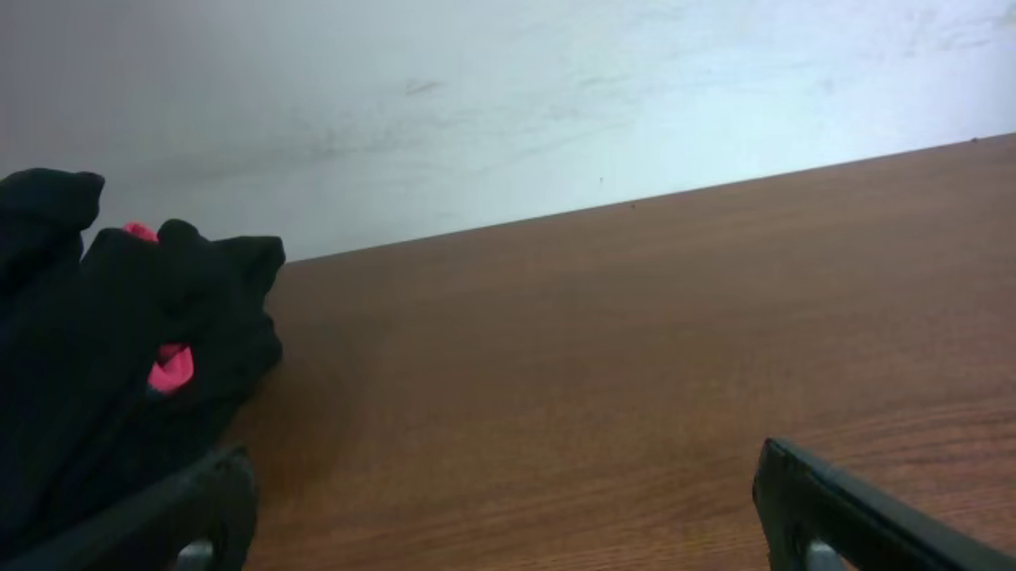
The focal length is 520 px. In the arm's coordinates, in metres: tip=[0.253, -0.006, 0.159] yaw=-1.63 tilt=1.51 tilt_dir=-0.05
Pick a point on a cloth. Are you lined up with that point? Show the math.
Cloth: pixel (170, 373)
Where the gripper would land if lowered straight down: below the picture
Gap right in the picture ~ -0.213 m
Gap up in the picture ~ 0.169 m
Picture right, in the arm's axes = (cos(yaw), sin(yaw)) = (cos(-1.63), sin(-1.63)) = (-0.059, -0.998)
Picture up, in the arm's axes = (-sin(yaw), cos(yaw)) = (0.998, -0.059)
Move = gap right * picture right + gap up * picture up = -0.213 * (-0.059, -0.998) + 0.169 * (0.998, -0.059) = (0.181, 0.203) m
Target = tip + move = (0.253, -0.006) + (0.181, 0.203) = (0.434, 0.197) m
Distance to move = sqrt(0.181**2 + 0.203**2) = 0.272 m
Lined up (within 0.02 m)? 0.272 >= 0.02, so no
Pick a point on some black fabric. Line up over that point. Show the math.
Black fabric: pixel (100, 435)
Where the gripper would land if lowered straight down: below the picture
Gap right in the picture ~ -0.208 m
Gap up in the picture ~ 0.110 m
Picture right, in the arm's axes = (cos(yaw), sin(yaw)) = (cos(-1.63), sin(-1.63)) = (-0.059, -0.998)
Picture up, in the arm's axes = (-sin(yaw), cos(yaw)) = (0.998, -0.059)
Move = gap right * picture right + gap up * picture up = -0.208 * (-0.059, -0.998) + 0.110 * (0.998, -0.059) = (0.122, 0.201) m
Target = tip + move = (0.253, -0.006) + (0.122, 0.201) = (0.375, 0.195) m
Distance to move = sqrt(0.122**2 + 0.201**2) = 0.235 m
Lined up before the move (within 0.02 m)? 0.235 >= 0.02, so no
